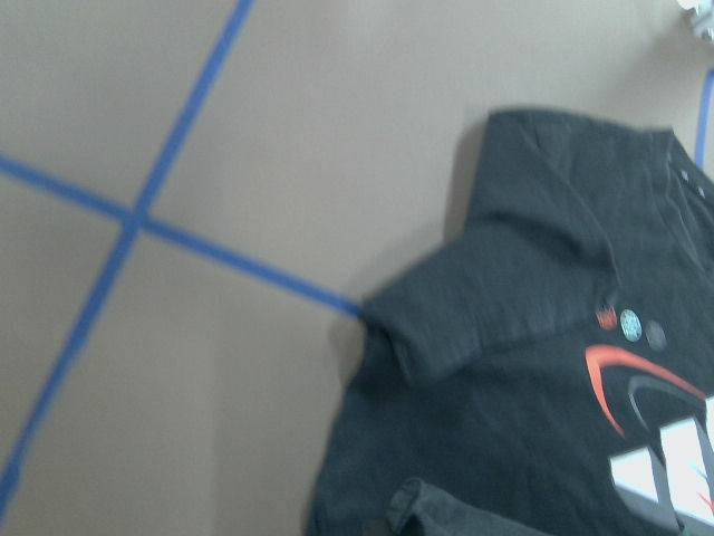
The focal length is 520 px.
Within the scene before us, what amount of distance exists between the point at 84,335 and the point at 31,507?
3.52 inches

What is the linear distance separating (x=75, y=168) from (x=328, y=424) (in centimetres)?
21.5

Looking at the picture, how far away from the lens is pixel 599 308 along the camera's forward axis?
38.6 centimetres

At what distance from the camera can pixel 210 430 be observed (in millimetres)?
294

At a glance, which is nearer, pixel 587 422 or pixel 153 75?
pixel 153 75

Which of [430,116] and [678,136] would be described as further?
[678,136]

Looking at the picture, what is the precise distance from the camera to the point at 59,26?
0.324 meters

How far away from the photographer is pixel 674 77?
0.474m

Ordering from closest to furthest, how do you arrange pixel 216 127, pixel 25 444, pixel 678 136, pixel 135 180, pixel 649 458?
pixel 25 444 < pixel 135 180 < pixel 216 127 < pixel 649 458 < pixel 678 136

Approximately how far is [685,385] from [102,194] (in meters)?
0.426

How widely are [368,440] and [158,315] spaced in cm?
14.5

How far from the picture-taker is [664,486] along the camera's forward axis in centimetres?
35.8

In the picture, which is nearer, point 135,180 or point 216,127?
point 135,180

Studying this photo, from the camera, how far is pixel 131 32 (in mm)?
336

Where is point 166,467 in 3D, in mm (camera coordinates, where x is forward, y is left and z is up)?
(284, 104, -107)

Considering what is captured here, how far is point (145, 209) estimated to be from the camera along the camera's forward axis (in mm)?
313

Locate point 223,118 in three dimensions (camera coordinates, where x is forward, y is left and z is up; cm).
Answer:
(34.0, 8.8, 10.0)

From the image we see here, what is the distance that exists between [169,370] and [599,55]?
1.421 ft

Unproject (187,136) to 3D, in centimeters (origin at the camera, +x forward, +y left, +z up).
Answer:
(33.1, 10.8, 8.6)

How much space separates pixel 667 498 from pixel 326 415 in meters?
0.246

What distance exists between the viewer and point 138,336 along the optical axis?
295 mm

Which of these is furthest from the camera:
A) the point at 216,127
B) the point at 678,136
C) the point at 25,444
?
the point at 678,136

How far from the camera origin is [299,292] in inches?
12.90
